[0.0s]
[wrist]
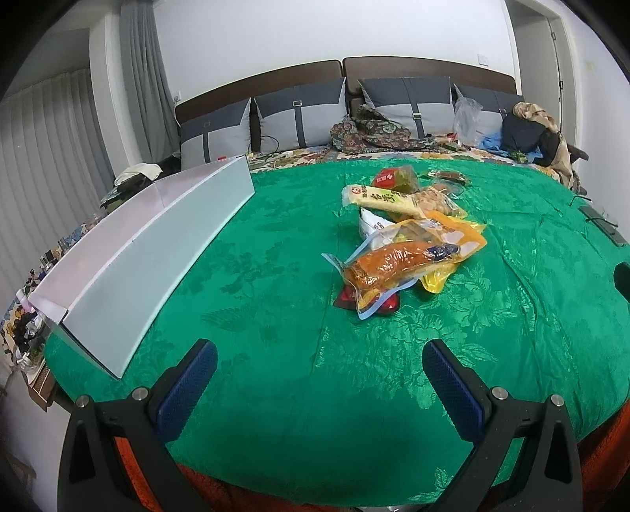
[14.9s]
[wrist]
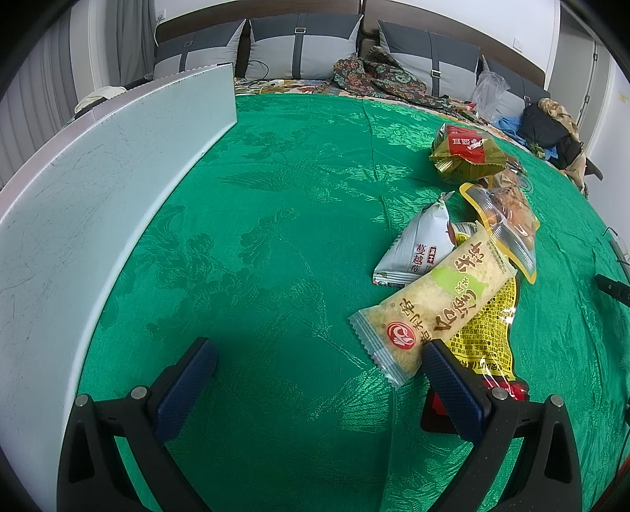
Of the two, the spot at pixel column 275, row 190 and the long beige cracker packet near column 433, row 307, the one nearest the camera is the long beige cracker packet near column 433, row 307.
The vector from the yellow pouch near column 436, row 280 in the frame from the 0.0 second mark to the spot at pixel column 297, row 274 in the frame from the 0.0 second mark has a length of 15.6 cm.
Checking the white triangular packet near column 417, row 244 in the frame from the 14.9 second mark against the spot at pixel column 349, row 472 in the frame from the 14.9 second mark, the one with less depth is the spot at pixel column 349, row 472 in the frame from the 14.9 second mark.
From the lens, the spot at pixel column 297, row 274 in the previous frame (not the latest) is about 28.7 cm away.
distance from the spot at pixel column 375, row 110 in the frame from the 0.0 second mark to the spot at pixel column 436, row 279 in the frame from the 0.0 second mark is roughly 132.5 cm
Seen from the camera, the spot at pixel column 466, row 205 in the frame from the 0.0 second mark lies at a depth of 36.2 cm.
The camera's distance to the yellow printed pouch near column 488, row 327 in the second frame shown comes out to 11.0 cm.
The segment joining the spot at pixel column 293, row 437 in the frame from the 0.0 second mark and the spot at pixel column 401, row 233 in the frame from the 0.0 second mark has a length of 23.2 cm.
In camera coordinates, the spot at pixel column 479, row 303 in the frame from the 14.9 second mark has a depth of 11.1 cm.
